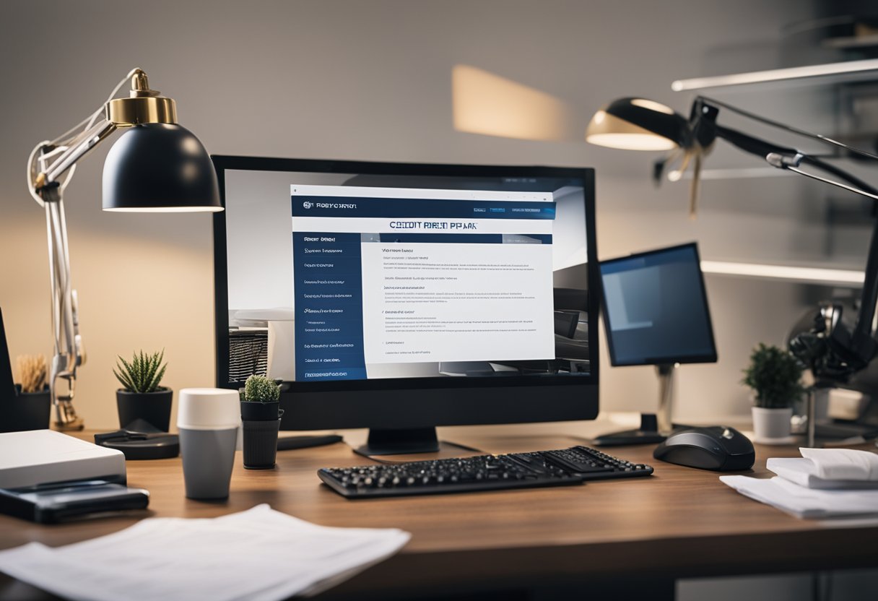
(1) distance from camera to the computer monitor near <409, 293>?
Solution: about 1.9 meters
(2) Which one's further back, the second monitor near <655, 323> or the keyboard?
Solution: the second monitor
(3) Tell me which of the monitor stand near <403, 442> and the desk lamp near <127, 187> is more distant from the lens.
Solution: the monitor stand
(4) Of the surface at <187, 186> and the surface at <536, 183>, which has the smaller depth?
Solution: the surface at <187, 186>
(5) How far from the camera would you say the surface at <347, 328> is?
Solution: about 1.9 meters
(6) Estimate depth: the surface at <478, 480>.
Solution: about 1.7 meters
